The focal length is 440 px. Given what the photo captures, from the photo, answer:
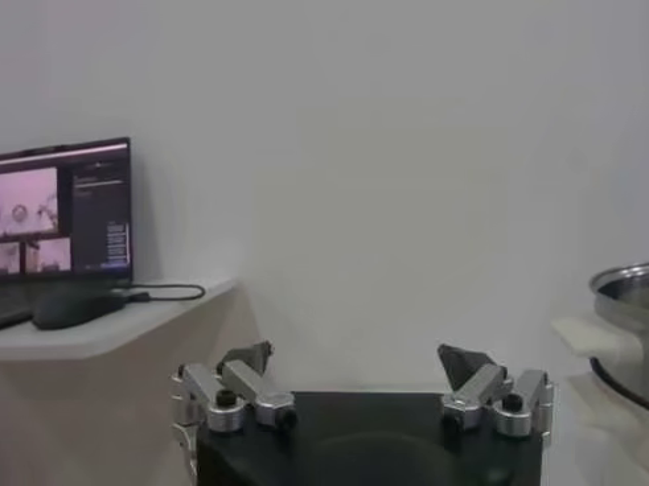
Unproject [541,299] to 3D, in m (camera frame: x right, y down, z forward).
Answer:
(0.329, 0.085, 0.646)

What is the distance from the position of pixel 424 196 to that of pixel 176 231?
436 mm

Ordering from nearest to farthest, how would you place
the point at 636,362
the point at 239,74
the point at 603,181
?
the point at 636,362 < the point at 603,181 < the point at 239,74

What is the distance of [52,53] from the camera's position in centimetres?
82.0

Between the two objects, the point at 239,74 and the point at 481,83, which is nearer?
the point at 481,83

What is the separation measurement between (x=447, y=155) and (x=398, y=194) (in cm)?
9.6

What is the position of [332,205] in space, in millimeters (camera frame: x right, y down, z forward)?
(13, -61, 711)

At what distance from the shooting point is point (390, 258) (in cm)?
69.5

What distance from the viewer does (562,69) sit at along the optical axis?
0.617m

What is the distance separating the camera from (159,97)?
0.772 meters

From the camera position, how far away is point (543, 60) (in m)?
0.622

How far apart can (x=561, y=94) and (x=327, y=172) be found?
1.204 ft

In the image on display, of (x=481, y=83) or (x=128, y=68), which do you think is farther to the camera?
(x=128, y=68)

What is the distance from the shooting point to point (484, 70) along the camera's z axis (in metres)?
0.642

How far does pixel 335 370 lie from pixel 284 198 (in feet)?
0.986

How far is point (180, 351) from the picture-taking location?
0.800 m

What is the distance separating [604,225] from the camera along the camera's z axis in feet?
2.024

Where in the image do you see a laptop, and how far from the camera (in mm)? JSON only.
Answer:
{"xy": [29, 237], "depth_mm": 798}
